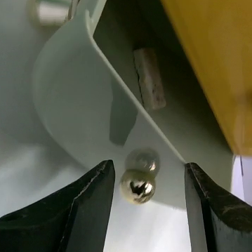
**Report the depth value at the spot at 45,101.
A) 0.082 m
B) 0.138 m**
B

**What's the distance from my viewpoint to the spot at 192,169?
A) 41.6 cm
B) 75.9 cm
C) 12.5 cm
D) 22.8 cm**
C

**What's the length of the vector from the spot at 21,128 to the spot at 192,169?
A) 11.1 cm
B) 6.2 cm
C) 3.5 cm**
A

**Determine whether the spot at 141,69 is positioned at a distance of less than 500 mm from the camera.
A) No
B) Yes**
B

